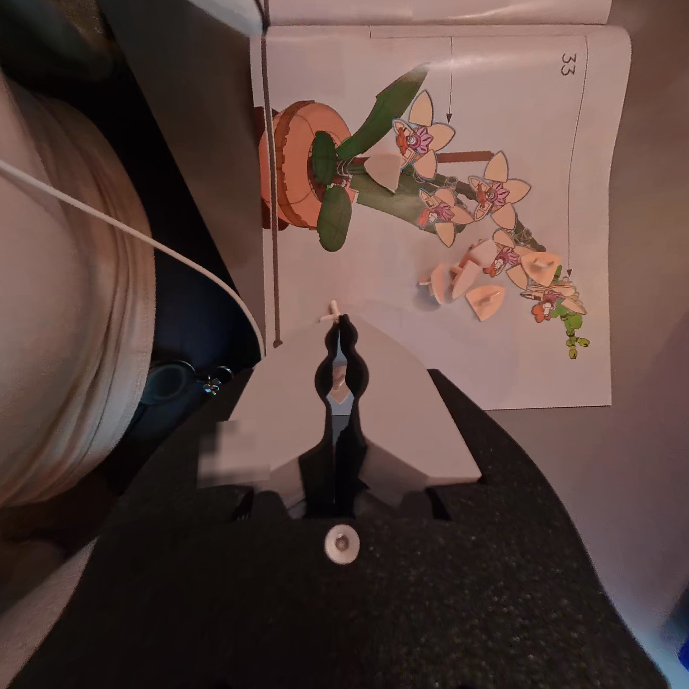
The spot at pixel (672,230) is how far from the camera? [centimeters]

Roughly 14.9 centimeters.

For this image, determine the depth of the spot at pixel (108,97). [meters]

Approximately 0.171 meters.

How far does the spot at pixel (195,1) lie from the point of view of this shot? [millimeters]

Maybe 80 millimeters.

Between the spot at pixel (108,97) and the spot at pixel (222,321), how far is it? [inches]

Approximately 5.8 inches.

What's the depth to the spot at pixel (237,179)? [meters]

Estimated at 0.145 meters.

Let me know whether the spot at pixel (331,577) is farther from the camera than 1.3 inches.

Yes.

